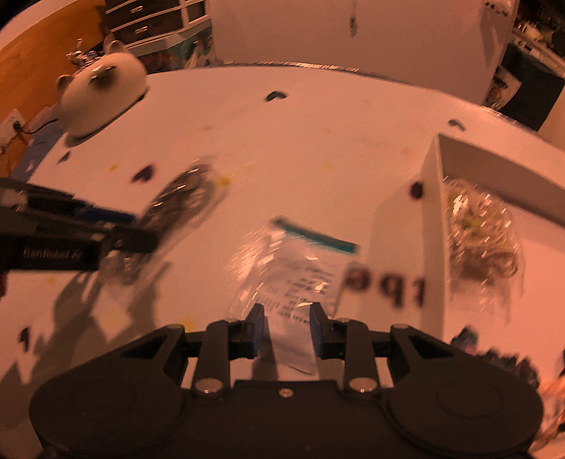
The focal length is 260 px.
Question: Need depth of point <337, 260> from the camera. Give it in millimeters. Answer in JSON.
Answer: {"answer_mm": 198}

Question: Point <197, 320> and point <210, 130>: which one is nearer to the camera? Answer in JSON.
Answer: {"answer": "point <197, 320>"}

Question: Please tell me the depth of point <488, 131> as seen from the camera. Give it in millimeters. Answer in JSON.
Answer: {"answer_mm": 289}

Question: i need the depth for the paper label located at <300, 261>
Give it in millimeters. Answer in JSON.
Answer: {"answer_mm": 198}

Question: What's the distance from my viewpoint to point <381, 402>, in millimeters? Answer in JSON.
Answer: {"answer_mm": 50}

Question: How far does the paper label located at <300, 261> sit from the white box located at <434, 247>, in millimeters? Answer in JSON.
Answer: {"answer_mm": 102}

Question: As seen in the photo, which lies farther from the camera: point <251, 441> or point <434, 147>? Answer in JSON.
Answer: {"answer": "point <434, 147>"}

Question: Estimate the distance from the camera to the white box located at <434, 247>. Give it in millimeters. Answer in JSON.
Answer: {"answer_mm": 172}

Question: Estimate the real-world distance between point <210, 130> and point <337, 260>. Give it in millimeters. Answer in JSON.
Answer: {"answer_mm": 219}

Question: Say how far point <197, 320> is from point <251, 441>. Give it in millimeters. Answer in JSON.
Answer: {"answer_mm": 155}

